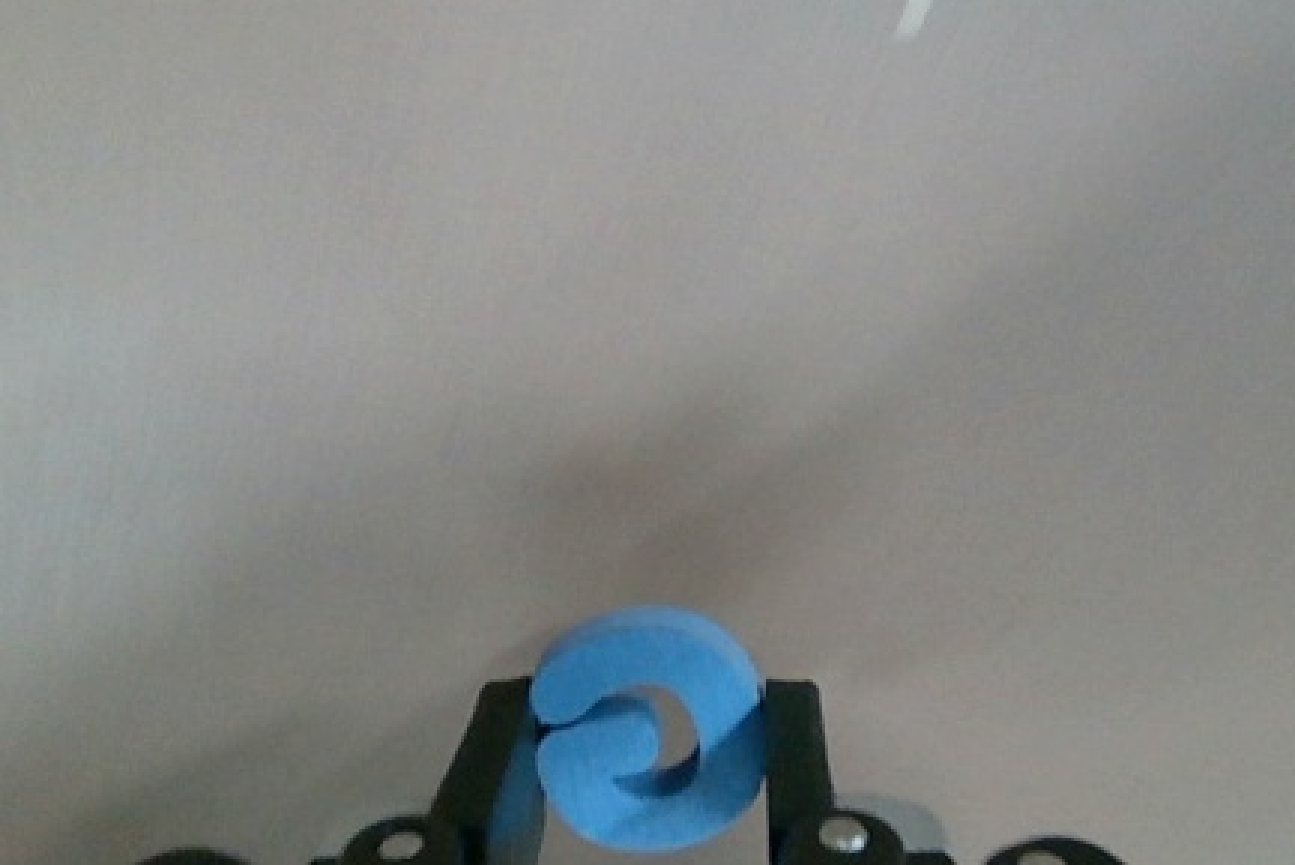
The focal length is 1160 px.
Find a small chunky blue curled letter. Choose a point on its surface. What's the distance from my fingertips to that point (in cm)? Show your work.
Where the fingertips would meet: at (649, 743), depth: about 16.4 cm
Small chunky blue curled letter: at (647, 725), depth: about 14.7 cm
Forward = object depth - fingertip depth = 14.7 - 16.4 = -1.7 cm
Right of the fingertips: about 0.1 cm
Down from the fingertips: about -0.8 cm
Total distance = sqrt(forward^2 + right^2 + down^2) = sqrt((-1.7)^2 + 0.1^2 + (-0.8)^2) = 1.9 cm
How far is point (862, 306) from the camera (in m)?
0.181
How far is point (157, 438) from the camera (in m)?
0.177
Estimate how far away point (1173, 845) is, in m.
0.196
